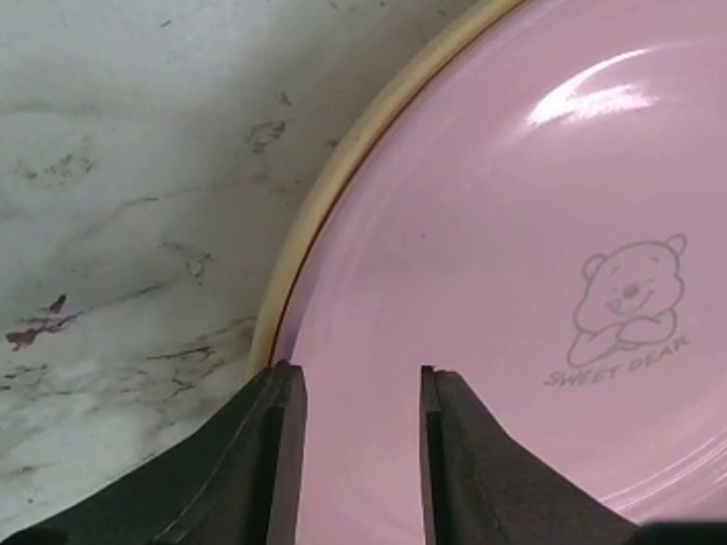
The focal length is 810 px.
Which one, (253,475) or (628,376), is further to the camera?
(628,376)

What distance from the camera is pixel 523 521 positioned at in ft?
0.253

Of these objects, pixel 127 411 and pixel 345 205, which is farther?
pixel 127 411

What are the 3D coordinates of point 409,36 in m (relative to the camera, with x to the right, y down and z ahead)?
(0.009, -0.047, 0.163)

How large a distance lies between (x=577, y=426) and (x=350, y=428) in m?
0.074

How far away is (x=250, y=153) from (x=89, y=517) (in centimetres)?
9.5

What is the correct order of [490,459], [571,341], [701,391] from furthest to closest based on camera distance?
[701,391] > [571,341] > [490,459]

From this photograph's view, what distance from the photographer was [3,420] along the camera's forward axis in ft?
0.562

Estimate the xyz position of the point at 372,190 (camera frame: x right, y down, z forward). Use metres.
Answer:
(0.002, -0.015, 0.152)

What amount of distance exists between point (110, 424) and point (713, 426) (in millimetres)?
179

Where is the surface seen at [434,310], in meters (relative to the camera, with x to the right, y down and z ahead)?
(0.017, 0.009, 0.187)

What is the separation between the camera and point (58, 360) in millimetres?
169

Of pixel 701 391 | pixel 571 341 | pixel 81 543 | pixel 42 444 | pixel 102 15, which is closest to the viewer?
pixel 81 543

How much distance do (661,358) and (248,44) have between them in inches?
5.71

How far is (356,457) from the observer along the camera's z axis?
0.651 feet

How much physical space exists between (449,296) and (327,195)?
0.184 ft

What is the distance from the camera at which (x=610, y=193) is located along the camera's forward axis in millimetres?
188

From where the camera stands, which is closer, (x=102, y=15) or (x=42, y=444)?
(x=102, y=15)

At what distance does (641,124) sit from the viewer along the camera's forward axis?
18.0cm

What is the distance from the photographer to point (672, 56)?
0.171 meters

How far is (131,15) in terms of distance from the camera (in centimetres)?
14.1

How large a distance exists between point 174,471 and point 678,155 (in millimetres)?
144

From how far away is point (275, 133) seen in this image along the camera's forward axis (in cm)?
16.2
